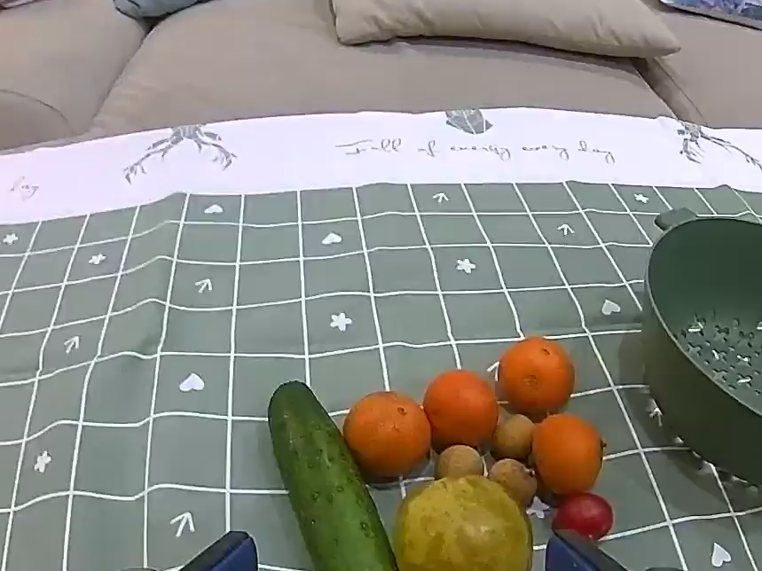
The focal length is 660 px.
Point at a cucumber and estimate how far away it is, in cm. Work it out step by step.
Position in the image: (331, 499)
Edges: (299, 525), (371, 496)
Apparent size = √((371 - 299)² + (525 - 496)²) = 78 px
True size ≈ 3.7 cm
Distance = focal length × true size / apparent size = 660 × 3.7 / 78 = 31.3 cm
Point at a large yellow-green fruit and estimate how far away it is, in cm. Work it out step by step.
Position in the image: (459, 535)
Edges: (394, 549), (531, 549)
Apparent size = 531 - 394 = 137 px
True size ≈ 6.0 cm
Distance = focal length × true size / apparent size = 660 × 6.0 / 137 = 28.9 cm
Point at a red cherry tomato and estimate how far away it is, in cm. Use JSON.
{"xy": [586, 512], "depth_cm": 32.5}
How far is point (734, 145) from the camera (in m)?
0.657
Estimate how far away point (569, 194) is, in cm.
55.5
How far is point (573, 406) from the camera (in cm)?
39.4
